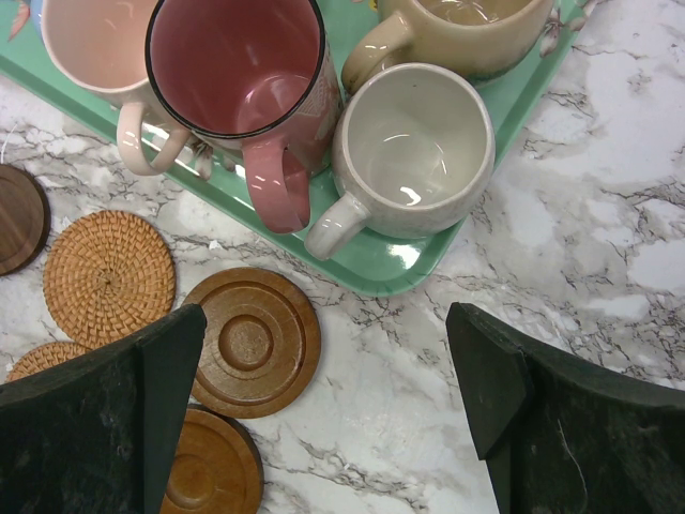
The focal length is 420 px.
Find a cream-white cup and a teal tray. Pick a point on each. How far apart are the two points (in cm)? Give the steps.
Cream-white cup: pixel (414, 136), depth ~ 29.1 cm
Teal tray: pixel (377, 265), depth ~ 30.4 cm
Difference in the image plane ~ 9.2 cm
Depth difference = 30.4 - 29.1 = 1.3 cm
Distance = sqrt(difference in the image plane**2 + depth difference**2) = sqrt(9.2**2 + 1.3**2) = 9.3 cm
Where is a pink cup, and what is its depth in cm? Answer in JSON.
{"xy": [241, 70], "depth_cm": 27.0}
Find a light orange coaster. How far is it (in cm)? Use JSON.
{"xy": [110, 275], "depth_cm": 32.1}
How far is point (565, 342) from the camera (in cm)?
29.4
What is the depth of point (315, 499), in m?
0.306
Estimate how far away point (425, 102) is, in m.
0.247
